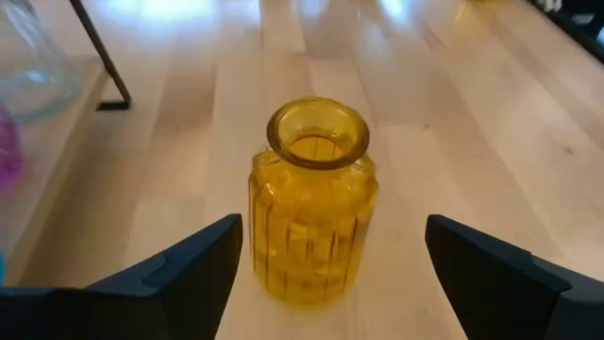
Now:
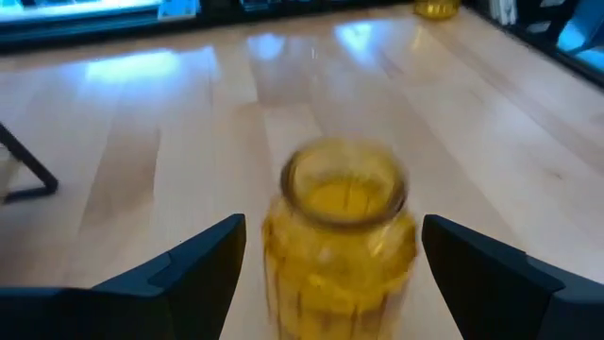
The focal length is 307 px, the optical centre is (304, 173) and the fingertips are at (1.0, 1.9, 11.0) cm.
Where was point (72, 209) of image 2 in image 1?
[144, 123]
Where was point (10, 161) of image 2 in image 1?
[104, 73]
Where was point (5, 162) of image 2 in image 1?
[99, 75]
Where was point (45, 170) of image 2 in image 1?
[125, 87]
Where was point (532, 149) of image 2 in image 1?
[552, 129]
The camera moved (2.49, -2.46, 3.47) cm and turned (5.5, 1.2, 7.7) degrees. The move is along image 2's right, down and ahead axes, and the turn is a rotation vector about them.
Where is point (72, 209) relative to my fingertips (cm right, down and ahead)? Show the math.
Same point in image 1: (144, 123)
Lens distortion: small
Without the rotation = (144, 123) rotated by (-5.5, -1.2, -7.7) degrees = (134, 175)
Disparity in x = 134 − 72 = 62 px
Pixels from centre = 134 − 304 = -170 px
Depth = (focal length × move right − pixels from centre × move ahead) / disparity = (307 × 2.49 − (-170) × 3.47) / 62 = (764.43 − (-589.9)) / 62 = 1354.33 / 62 = 21.8 cm
Right of the camera ≈ -16.8 cm
Down from the camera ≈ 2.6 cm
Offset = (right, down, depth) − fingertips = (-16.8, 2.6, 21.8) − (1.0, 1.9, 11.0) = (-17.8, 0.7, 10.8) cm
Is that point where the fingertips would close? no
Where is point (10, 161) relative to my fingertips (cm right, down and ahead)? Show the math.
Same point in image 1: (104, 73)
Lens distortion: small
Without the rotation = (104, 73) rotated by (-5.5, -1.2, -7.7) degrees = (90, 131)
Disparity in x = 90 − 10 = 80 px
Pixels from centre = 90 − 304 = -214 px
Depth = (focal length × move right − pixels from centre × move ahead) / disparity = (307 × 2.49 − (-214) × 3.47) / 80 = (764.43 − (-742.58)) / 80 = 1507.01 / 80 = 18.8 cm
Right of the camera ≈ -18.3 cm
Down from the camera ≈ -0.8 cm
Offset = (right, down, depth) − fingertips = (-18.3, -0.8, 18.8) − (1.0, 1.9, 11.0) = (-19.3, -2.7, 7.8) cm
Is that point where the fingertips would close? no
